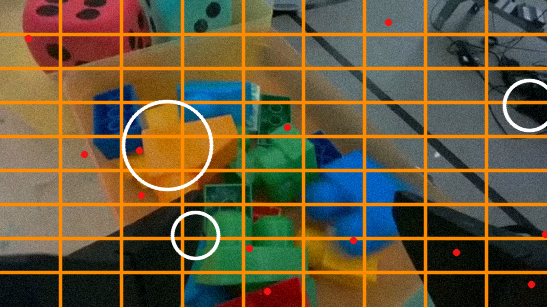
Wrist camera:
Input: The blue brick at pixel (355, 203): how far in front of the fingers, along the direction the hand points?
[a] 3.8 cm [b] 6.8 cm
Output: [b]
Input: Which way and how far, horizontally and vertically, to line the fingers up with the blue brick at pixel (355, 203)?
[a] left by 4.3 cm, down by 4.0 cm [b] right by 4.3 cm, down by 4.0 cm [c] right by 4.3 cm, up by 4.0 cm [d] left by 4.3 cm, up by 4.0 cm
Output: [b]
